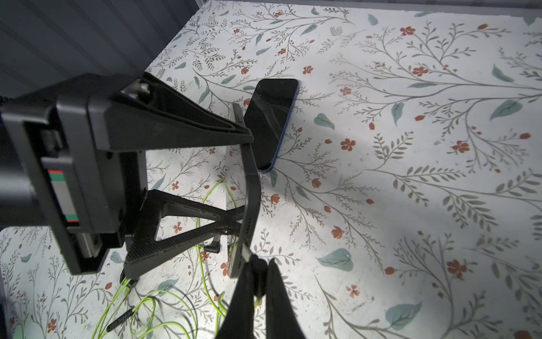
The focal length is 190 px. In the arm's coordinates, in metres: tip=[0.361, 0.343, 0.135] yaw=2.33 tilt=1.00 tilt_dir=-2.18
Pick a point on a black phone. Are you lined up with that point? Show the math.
Black phone: pixel (275, 92)
Spot straight below the gripper: (263, 274)
Error right in the image ~ -0.012 m (as if seen from straight overhead; perspective puts the point's pixel right of the landing spot)
Error up in the image ~ 0.233 m
Image right, in the arm's axes = (cos(yaw), sin(yaw)) = (cos(2.33), sin(2.33)) = (-0.688, 0.725)
Image up, in the arm's axes = (-sin(yaw), cos(yaw)) = (-0.725, -0.688)
Move = error right * image right + error up * image up = -0.012 * (-0.688, 0.725) + 0.233 * (-0.725, -0.688) = (-0.161, -0.169) m
Goal = tip + move = (0.361, 0.343) + (-0.161, -0.169) = (0.200, 0.174) m
Distance to move = sqrt((-0.161)**2 + (-0.169)**2) = 0.233 m
Lined up (within 0.02 m)? 0.233 >= 0.02, so no
